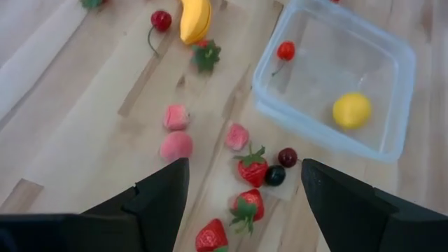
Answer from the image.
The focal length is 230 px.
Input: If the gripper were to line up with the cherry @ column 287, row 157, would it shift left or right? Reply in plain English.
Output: To reach the cherry @ column 287, row 157, the hand has to go right.
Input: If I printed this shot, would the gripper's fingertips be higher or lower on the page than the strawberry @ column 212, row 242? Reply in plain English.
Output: The gripper's fingertips are higher in the shot.
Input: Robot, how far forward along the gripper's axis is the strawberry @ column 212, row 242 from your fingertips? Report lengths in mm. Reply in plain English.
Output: Looking down the gripper's axis, the fingertips are behind the strawberry @ column 212, row 242 by 63 mm.
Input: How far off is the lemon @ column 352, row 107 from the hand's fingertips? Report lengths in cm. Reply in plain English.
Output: Measured at the fingertips, my distance to the lemon @ column 352, row 107 is 21.5 cm.
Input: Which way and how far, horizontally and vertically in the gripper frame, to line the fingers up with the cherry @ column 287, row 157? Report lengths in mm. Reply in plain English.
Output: To line the gripper up with the cherry @ column 287, row 157 in its own frame, it should move 59 mm right and 63 mm down.
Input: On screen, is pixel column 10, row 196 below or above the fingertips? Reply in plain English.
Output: Pixel column 10, row 196 appears below the fingertips in the picture.
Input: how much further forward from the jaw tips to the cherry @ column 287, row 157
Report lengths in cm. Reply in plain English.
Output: The along-axis distance from the fingertips to the cherry @ column 287, row 157 works out to 13.3 cm.
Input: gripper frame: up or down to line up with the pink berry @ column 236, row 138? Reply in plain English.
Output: To aim directly at the pink berry @ column 236, row 138, the end effector must shift, in its own frame, down.
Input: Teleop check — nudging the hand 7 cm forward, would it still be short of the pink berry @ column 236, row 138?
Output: yes
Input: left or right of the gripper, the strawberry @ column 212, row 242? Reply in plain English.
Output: With respect to the fingers, the strawberry @ column 212, row 242 is located on the left.
